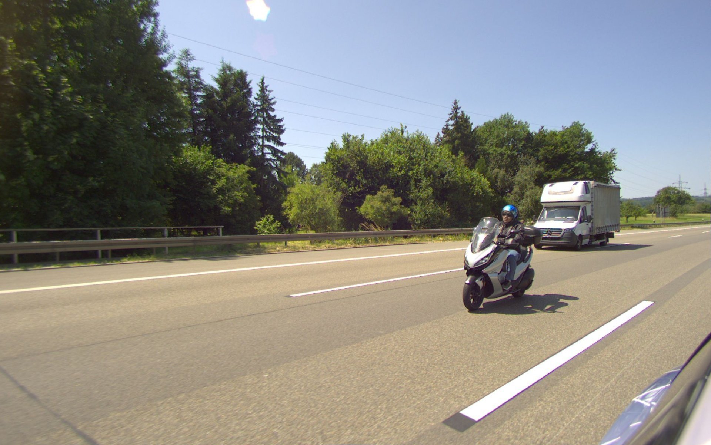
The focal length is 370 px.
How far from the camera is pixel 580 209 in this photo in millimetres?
18089

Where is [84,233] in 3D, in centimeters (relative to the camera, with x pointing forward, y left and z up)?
(1338, 970, -54)

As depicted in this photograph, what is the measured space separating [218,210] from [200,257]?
12.5 metres

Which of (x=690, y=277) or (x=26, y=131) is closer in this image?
(x=690, y=277)

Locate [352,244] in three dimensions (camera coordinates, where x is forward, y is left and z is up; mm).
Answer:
(19007, -89, -1290)

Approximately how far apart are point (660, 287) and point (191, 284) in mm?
10246

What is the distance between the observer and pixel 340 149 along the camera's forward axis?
29853 millimetres

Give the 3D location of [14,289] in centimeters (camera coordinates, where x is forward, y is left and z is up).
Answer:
(776, 710, -145)

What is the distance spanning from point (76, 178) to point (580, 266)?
17559 millimetres

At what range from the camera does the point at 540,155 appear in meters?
54.6

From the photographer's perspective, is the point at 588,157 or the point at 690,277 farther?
the point at 588,157

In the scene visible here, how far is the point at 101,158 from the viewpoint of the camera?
14573mm

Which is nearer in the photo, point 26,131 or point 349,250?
point 26,131

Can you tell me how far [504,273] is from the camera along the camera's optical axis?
6.05 m

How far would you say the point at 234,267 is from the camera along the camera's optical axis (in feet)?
36.1

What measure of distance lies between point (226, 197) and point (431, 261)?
16.8 m

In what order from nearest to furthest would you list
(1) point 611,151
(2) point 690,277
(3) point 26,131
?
(2) point 690,277 < (3) point 26,131 < (1) point 611,151

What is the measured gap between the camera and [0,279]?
9.01 meters

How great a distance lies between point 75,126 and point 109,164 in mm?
1702

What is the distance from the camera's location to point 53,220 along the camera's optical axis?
12712 millimetres

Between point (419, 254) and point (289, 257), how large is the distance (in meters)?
5.23

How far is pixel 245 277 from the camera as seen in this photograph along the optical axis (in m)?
9.21

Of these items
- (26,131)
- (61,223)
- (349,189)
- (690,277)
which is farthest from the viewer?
(349,189)
